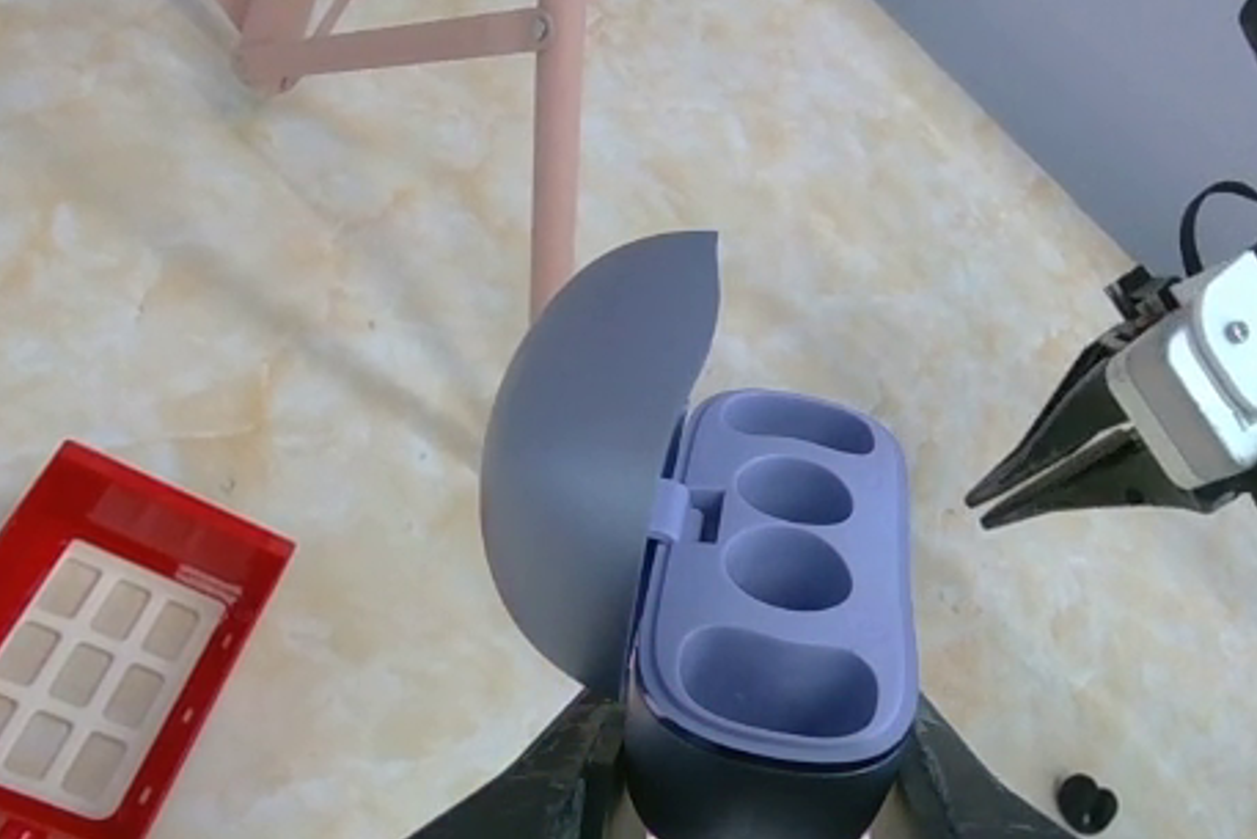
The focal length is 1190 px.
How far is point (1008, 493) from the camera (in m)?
0.45
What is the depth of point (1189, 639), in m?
0.59
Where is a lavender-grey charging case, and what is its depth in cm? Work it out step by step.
Position in the image: (697, 532)
Edge pixels: (555, 297), (881, 804)
Size in pixels = sqrt((881 - 555)^2 + (804 - 297)^2) = 603 px
Physical size ≈ 5.8 cm
Depth = focal length * physical size / size in pixels = 1190 * 5.8 / 603 = 11.4 cm
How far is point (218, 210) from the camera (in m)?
0.41
